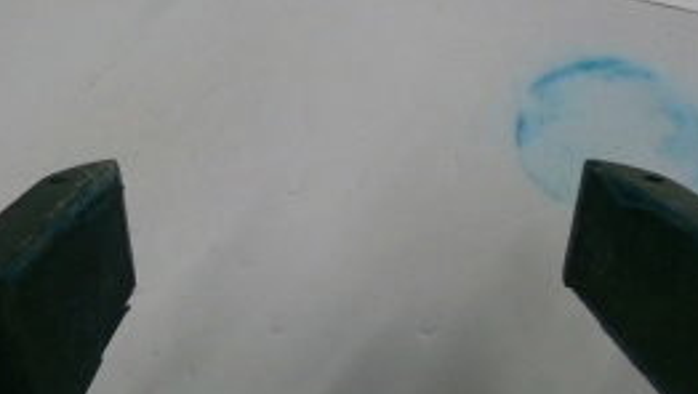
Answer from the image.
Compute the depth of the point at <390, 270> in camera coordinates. 0.141 m
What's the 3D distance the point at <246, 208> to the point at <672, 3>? 0.133 m
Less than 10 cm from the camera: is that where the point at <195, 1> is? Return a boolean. false
